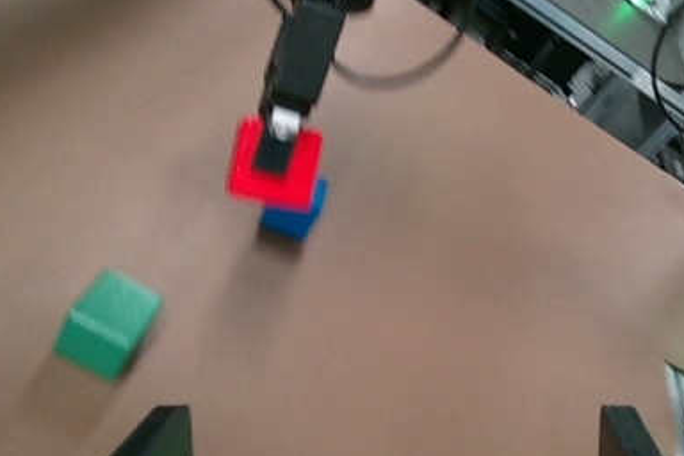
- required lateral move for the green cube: Left
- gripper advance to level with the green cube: 33 cm
